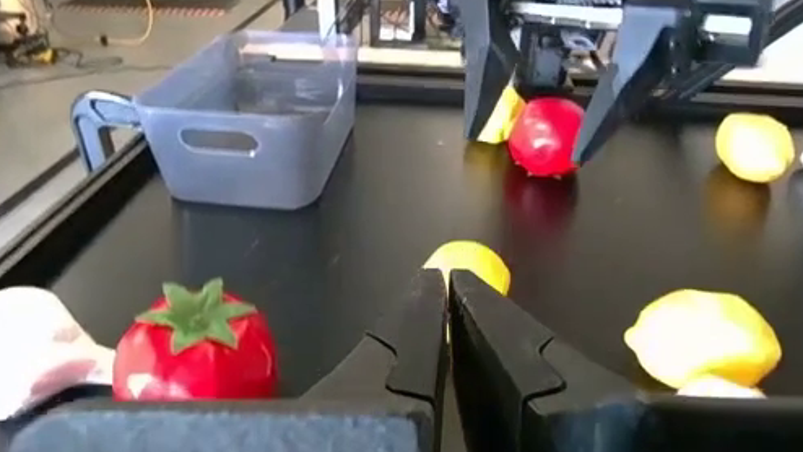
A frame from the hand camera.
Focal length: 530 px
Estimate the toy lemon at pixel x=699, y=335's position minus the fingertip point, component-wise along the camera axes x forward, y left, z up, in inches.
(5.5, -5.2, -1.7)
